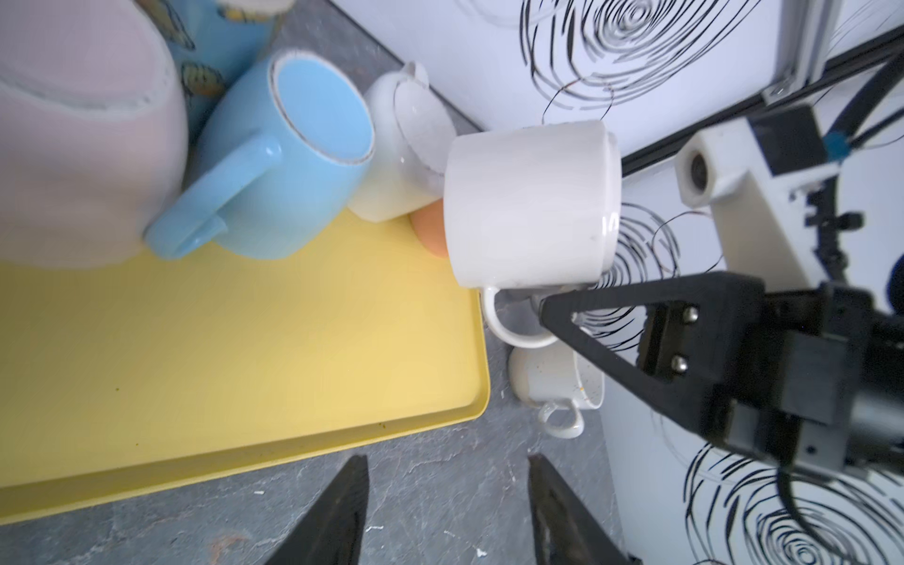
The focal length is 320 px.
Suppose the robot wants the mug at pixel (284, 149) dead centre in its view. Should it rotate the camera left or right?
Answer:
left
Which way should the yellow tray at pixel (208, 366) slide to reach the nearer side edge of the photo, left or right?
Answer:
left
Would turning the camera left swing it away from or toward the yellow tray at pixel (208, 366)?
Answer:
toward
